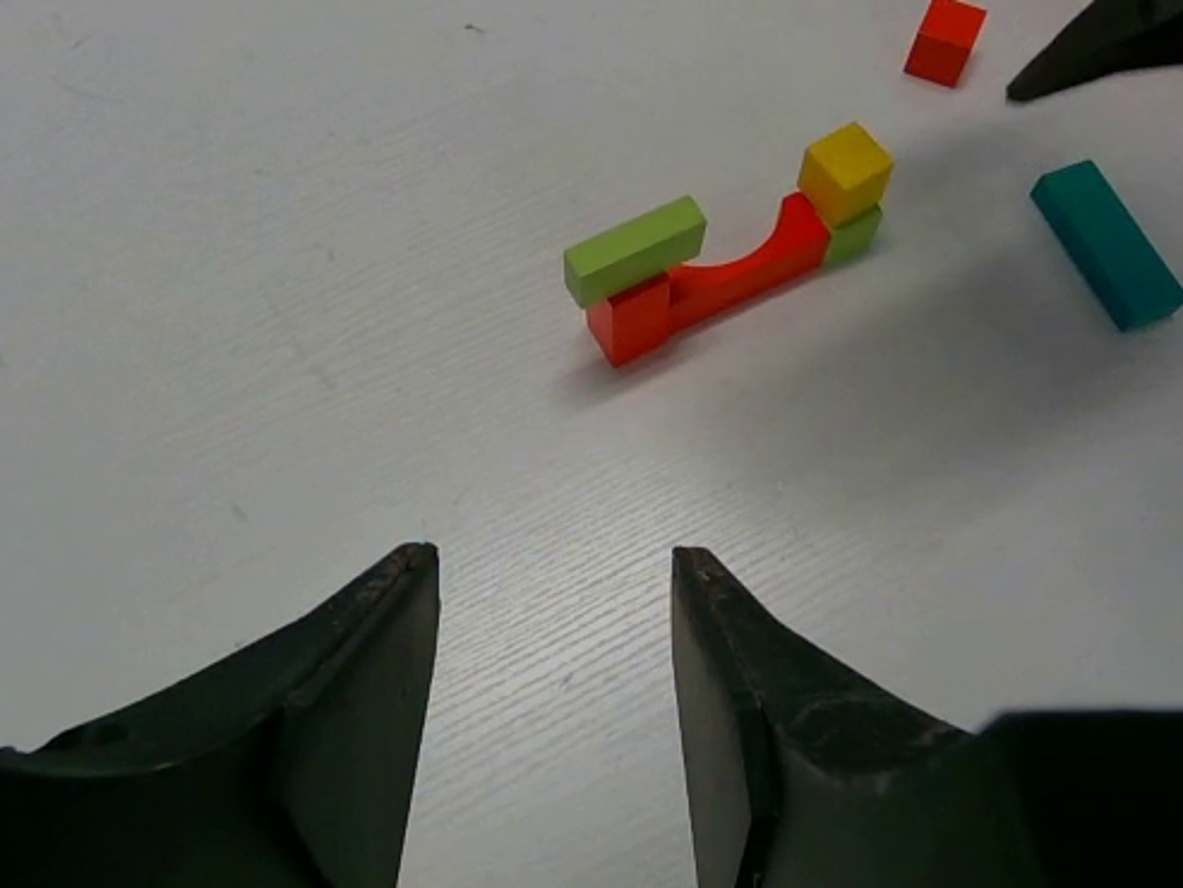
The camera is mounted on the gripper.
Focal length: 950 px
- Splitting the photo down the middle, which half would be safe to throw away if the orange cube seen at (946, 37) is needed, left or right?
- Left.
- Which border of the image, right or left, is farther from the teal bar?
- Left.
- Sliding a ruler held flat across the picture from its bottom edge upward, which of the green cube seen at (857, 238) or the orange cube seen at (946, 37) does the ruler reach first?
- The green cube.
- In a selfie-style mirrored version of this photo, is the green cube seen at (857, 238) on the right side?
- No.
